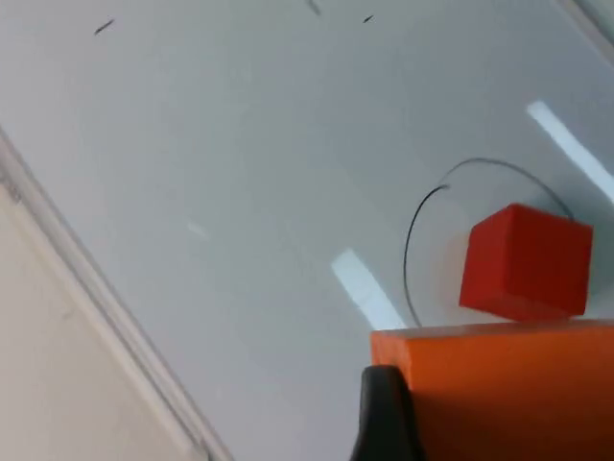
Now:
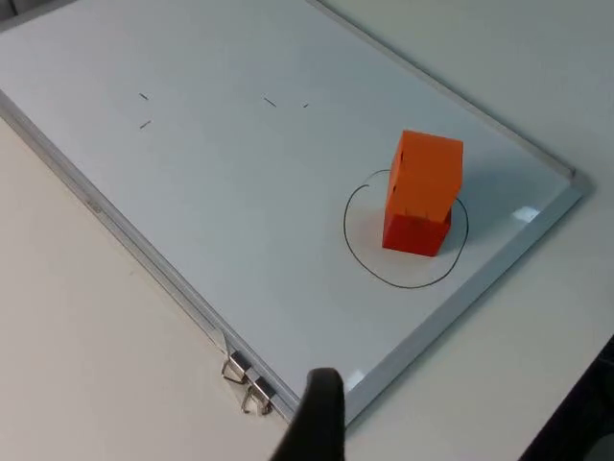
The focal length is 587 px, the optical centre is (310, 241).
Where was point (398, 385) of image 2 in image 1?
out of view
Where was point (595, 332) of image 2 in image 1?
out of view
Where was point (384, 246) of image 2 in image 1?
[460, 303]
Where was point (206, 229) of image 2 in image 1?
[192, 248]
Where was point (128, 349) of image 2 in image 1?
[61, 456]
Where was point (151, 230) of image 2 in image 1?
[103, 244]
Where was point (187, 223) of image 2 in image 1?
[162, 235]
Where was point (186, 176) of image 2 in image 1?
[164, 145]
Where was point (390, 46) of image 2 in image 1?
out of view
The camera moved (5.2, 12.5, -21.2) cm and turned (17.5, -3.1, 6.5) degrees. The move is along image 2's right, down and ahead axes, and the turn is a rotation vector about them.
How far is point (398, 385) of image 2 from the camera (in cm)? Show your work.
Same point in image 1: out of view, so can't triangulate
Depth by eye ≈ 46.9 cm
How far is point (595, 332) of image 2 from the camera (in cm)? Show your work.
Same point in image 1: out of view, so can't triangulate
Depth by eye ≈ 50.7 cm
